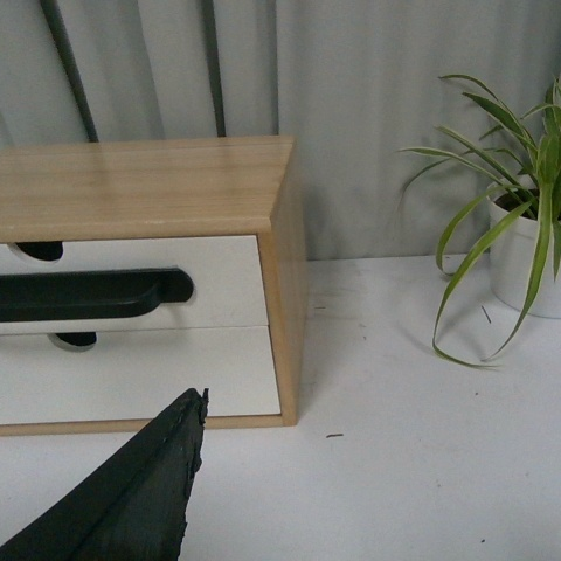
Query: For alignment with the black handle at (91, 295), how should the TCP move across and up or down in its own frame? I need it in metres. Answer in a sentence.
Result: The sideways and vertical offset from the gripper's axis to the black handle at (91, 295) is 0.182 metres to the left and 0.100 metres down.
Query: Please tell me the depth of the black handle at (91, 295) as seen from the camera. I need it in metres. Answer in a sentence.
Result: The distance between the lens and the black handle at (91, 295) is 0.327 metres.
